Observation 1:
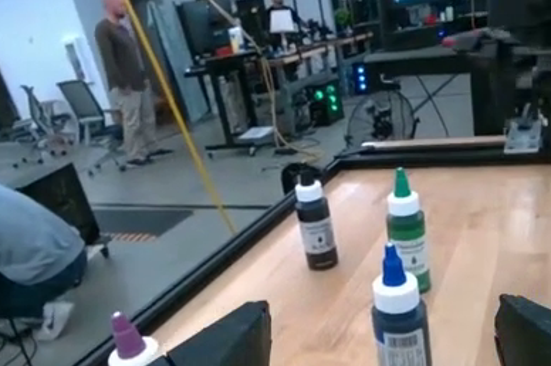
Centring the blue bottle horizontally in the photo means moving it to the left.
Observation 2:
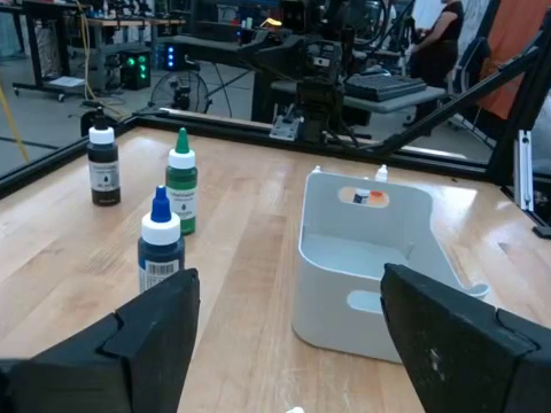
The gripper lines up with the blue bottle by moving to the left.
